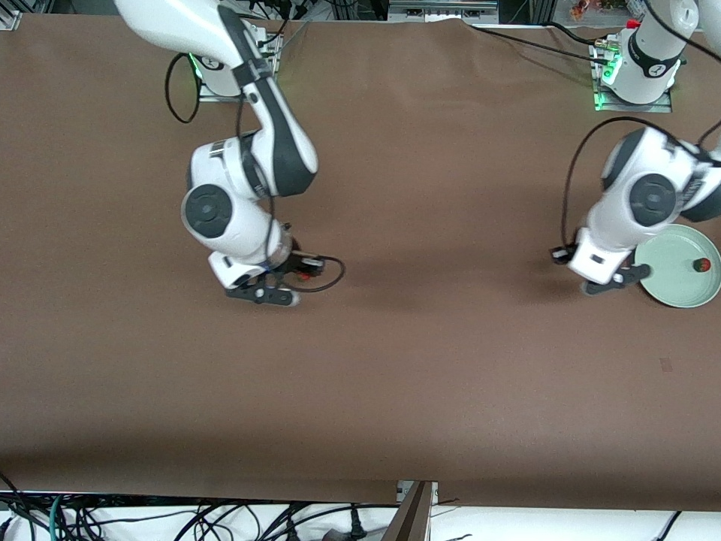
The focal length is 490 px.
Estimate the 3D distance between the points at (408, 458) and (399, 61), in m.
0.968
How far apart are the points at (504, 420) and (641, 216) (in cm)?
54.0
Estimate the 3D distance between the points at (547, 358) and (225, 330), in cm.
69.7
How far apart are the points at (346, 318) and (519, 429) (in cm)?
43.2
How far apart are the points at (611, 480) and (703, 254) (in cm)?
54.0
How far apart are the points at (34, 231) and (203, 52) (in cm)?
82.5
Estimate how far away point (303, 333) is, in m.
1.060
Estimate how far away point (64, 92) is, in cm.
126.5
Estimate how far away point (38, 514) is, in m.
0.958
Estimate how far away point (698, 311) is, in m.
1.075
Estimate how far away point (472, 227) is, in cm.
114.5
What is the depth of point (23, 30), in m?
1.323
